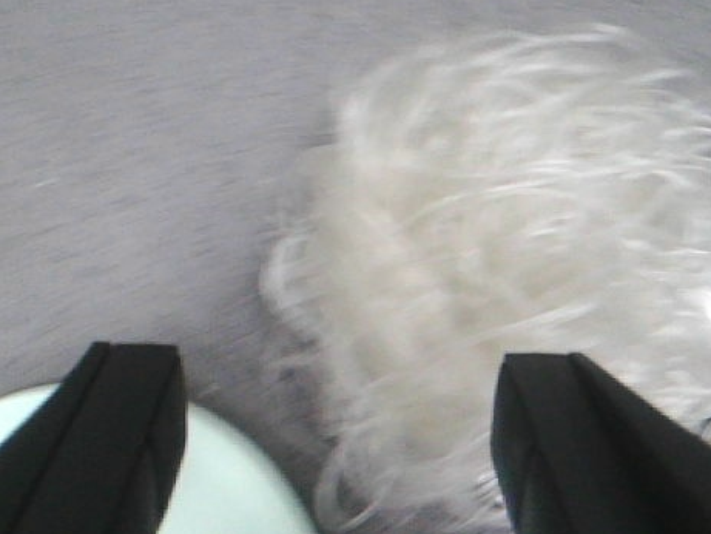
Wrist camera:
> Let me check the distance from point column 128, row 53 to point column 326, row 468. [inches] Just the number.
8.4
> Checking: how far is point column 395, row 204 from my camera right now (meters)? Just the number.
0.285
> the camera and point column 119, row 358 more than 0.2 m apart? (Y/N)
N.
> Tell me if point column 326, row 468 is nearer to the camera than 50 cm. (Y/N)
Y.
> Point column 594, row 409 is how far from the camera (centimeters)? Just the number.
9.7
